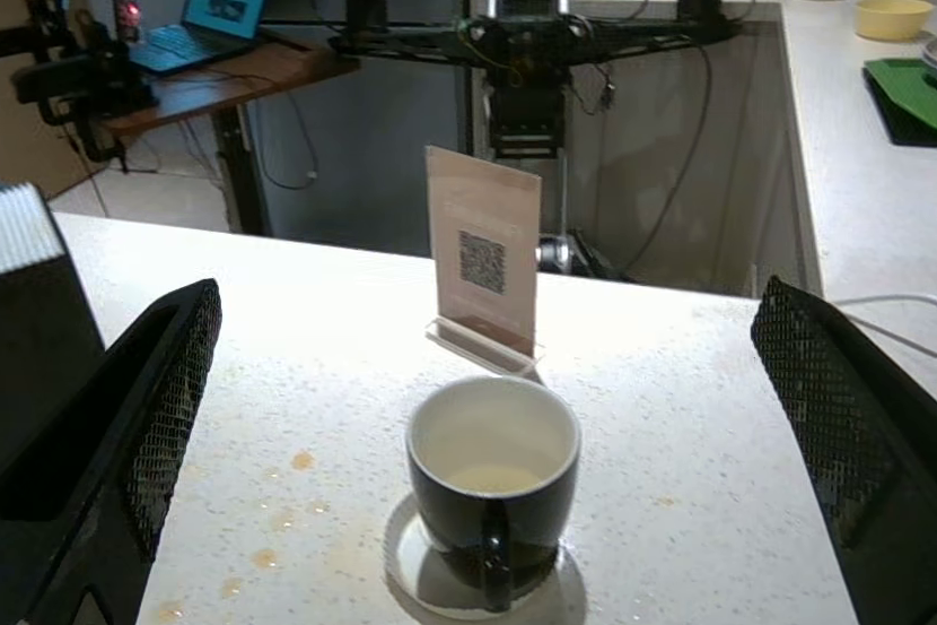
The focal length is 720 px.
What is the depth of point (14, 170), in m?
2.63
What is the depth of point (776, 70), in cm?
139.2
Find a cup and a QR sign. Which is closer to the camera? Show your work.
Cup: pixel (492, 435), depth ≈ 40.3 cm
QR sign: pixel (482, 252), depth ≈ 54.7 cm
Depths: 40.3 < 54.7
Closer to the camera: cup
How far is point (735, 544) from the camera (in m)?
0.42
